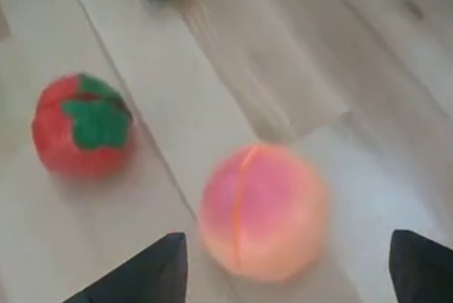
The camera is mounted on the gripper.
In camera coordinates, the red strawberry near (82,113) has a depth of 190 mm.
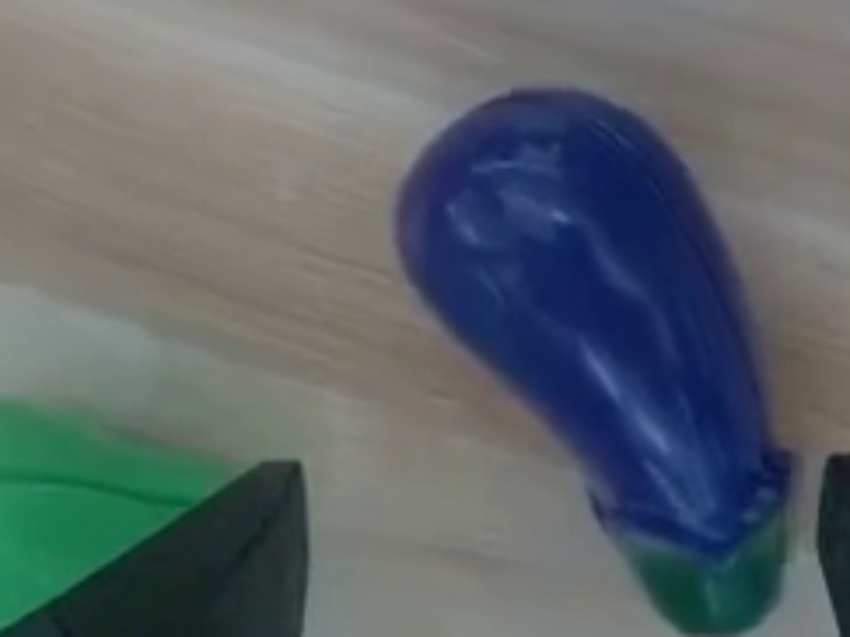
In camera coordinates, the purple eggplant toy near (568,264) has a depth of 128 mm.
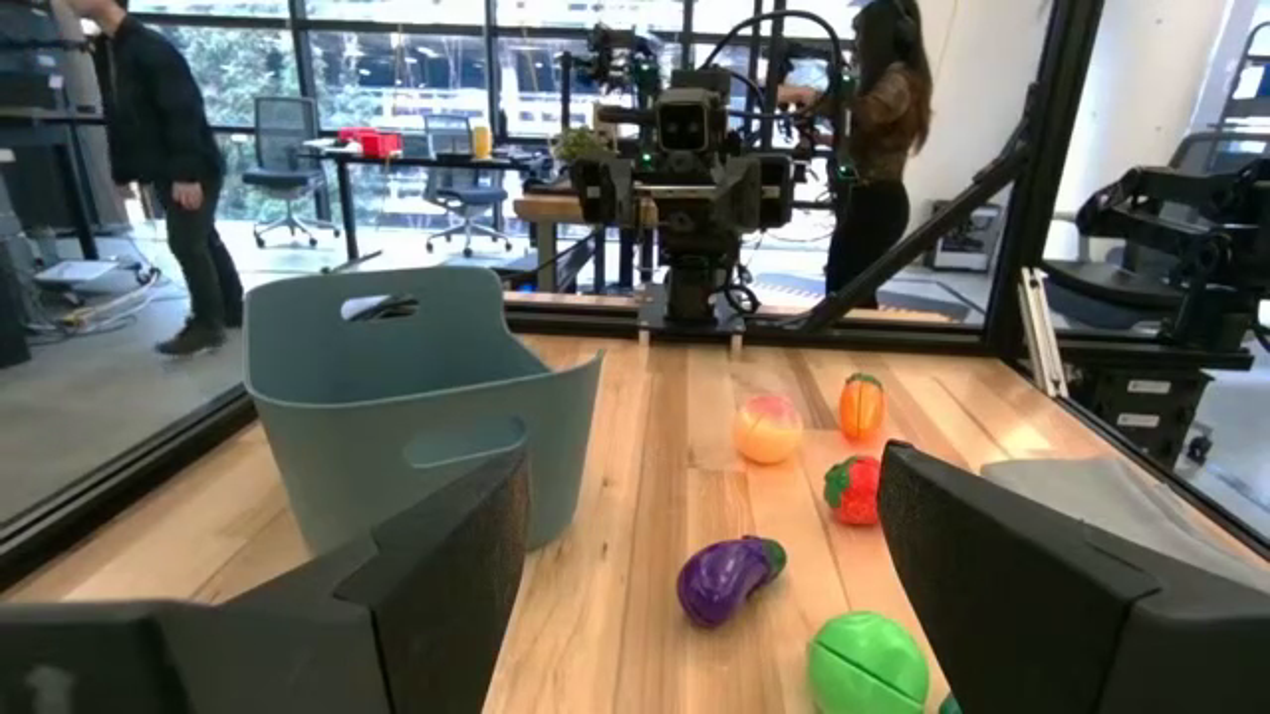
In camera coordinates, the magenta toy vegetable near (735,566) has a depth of 335 mm.
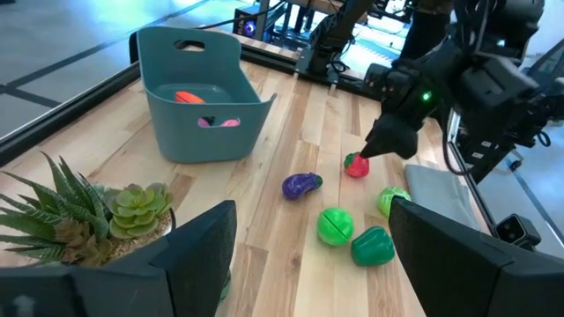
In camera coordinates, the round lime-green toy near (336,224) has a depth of 371 mm.
